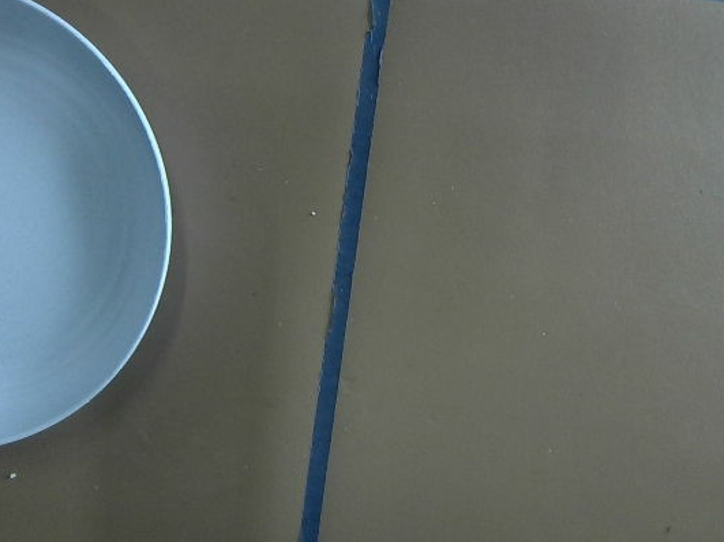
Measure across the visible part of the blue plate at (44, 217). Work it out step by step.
Actual size ≈ 18.9 cm
Edge pixels: (66, 23), (66, 417)
Size in pixels = 417 − 23 = 394 px
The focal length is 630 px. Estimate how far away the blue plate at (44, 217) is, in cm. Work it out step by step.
Distance from the camera = focal length × actual size / size in pixels = 630 × 18.9 / 394 = 30.2 cm
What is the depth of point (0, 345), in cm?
32.1
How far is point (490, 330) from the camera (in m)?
0.335
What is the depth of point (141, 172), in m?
0.309
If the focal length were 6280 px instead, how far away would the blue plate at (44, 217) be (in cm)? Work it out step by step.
Distance from the camera = focal length × actual size / size in pixels = 6280 × 18.9 / 394 = 301.2 cm
